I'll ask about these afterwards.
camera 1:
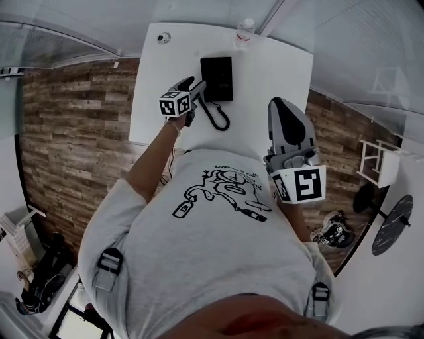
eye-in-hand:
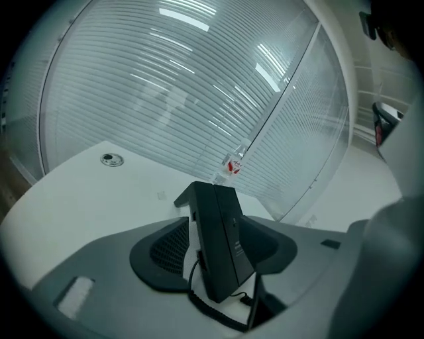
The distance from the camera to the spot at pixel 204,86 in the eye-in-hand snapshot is 29.1 centimetres.
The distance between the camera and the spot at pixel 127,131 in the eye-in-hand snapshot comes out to 28.3 centimetres.
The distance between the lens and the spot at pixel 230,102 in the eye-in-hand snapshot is 34.1 centimetres.
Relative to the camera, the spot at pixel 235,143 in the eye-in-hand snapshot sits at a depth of 43.1 centimetres.
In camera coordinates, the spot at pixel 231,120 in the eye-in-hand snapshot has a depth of 37.7 centimetres.
